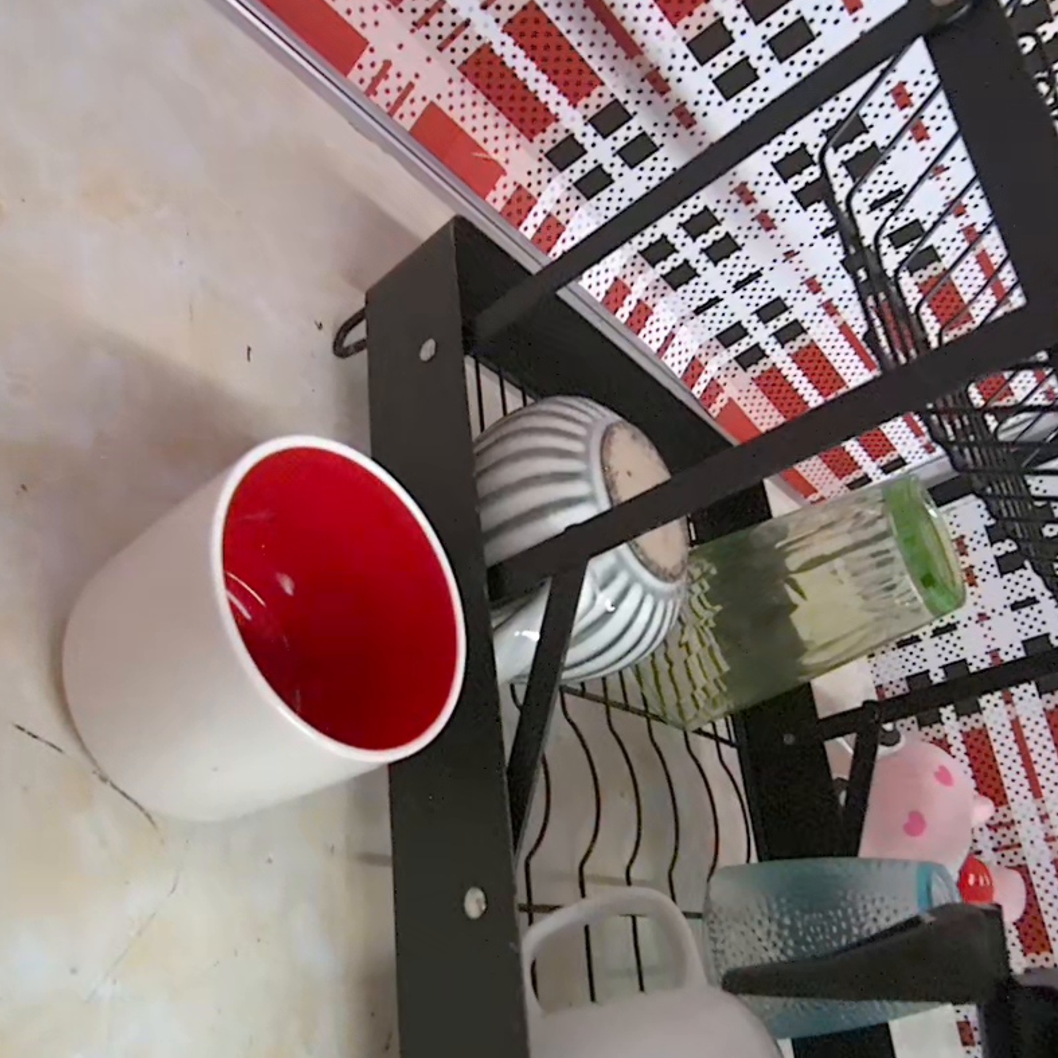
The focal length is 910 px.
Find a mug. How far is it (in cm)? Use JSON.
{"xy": [222, 722], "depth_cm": 21.4}
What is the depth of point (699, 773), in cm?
47.8
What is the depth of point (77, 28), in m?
0.330
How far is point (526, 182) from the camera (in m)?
0.583
